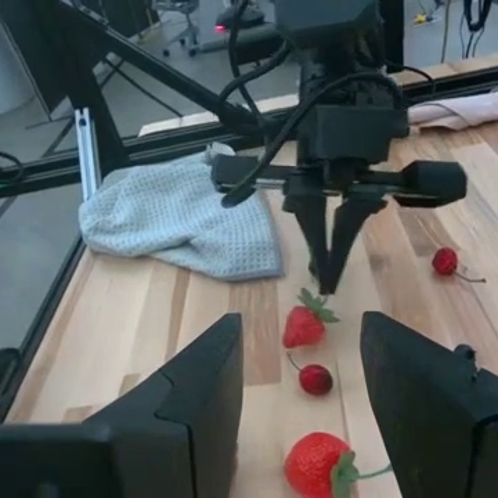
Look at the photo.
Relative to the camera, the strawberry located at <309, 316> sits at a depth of 34.8 centimeters.
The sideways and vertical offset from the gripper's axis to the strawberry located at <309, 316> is 2.6 centimeters to the right and 11.2 centimeters down.
